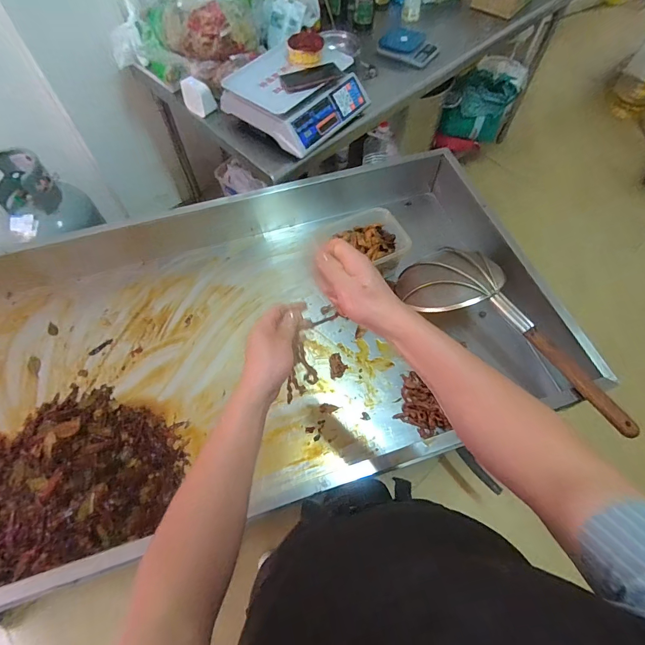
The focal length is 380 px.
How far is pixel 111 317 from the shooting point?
37.93 inches

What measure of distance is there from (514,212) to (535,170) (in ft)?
0.70

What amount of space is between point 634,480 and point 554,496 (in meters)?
1.51

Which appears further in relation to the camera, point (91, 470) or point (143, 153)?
point (143, 153)

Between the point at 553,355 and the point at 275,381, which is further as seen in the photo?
the point at 553,355

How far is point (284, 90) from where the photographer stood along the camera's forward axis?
958 mm

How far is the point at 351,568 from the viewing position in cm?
33.3

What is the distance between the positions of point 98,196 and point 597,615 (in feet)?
5.18

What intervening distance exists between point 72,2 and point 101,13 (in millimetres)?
74

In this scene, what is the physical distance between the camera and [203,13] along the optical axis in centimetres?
92.8

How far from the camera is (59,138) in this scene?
116.8 cm

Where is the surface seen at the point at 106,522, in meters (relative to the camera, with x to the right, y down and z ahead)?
(-0.400, 0.370, 0.705)

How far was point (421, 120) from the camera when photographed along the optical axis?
1570 mm

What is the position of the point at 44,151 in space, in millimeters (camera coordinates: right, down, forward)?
(-854, -526, 1171)

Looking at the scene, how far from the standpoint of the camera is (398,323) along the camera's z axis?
1.350 ft

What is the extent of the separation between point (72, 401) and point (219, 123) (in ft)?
2.64

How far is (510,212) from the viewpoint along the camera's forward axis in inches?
77.14

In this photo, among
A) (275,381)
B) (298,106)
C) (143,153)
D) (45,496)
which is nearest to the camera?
(275,381)

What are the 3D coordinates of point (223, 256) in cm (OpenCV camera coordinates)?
(-27.7, -18.3, 106.4)

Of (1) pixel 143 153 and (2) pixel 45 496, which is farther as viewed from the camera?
(1) pixel 143 153

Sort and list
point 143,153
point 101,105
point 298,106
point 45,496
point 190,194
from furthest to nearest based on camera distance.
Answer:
point 190,194 → point 143,153 → point 101,105 → point 298,106 → point 45,496

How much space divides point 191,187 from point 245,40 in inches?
26.70

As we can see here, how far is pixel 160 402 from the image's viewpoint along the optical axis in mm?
872
